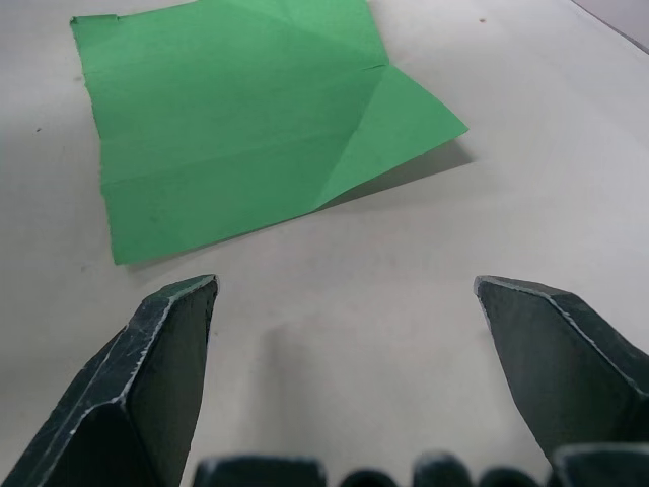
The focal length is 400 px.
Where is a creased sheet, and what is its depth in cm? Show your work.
Pixel: (243, 112)
Edge pixels: (100, 142), (418, 84)
Apparent span = √((418 - 100)² + (142 - 84)²) = 323 px
Real span ≈ 15.1 cm
Depth = focal length · real span / apparent span = 400 · 15.1 / 323 = 18.7 cm
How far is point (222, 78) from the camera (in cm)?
19.9
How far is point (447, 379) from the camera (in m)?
0.12
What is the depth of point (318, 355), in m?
0.13
